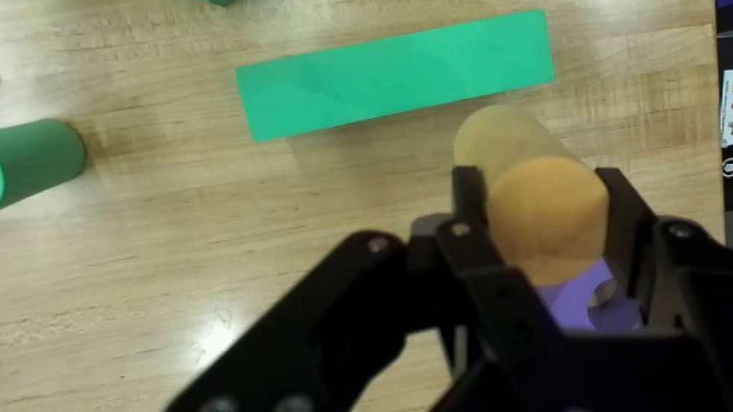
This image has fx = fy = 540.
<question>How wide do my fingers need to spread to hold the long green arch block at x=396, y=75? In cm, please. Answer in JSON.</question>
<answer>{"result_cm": 3.6}</answer>
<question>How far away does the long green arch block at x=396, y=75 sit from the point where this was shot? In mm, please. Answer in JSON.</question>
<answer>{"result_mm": 260}</answer>
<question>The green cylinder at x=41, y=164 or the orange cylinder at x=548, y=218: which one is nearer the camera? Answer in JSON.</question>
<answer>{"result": "orange cylinder"}</answer>
